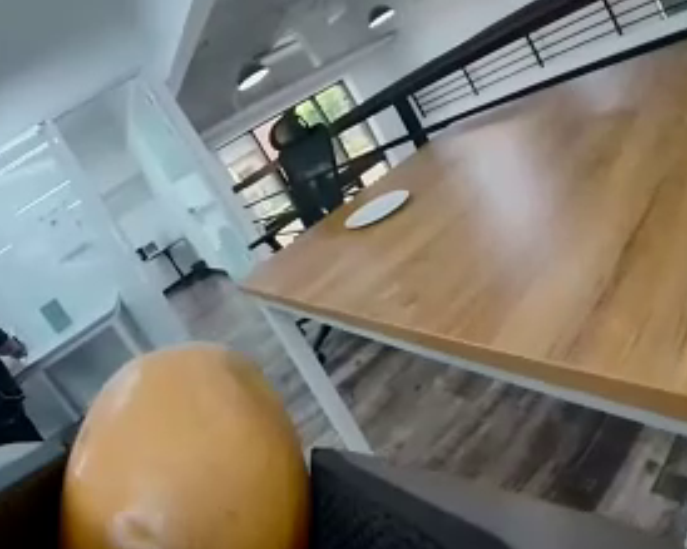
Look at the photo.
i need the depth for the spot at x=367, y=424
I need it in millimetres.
That's 1401 millimetres.

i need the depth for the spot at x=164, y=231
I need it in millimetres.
That's 5508 millimetres.

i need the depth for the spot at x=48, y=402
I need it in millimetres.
That's 2409 millimetres.

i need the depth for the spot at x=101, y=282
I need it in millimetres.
That's 2670 millimetres.

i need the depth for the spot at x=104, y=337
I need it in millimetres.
That's 2752 millimetres.

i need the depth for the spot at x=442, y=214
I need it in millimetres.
That's 680 millimetres.

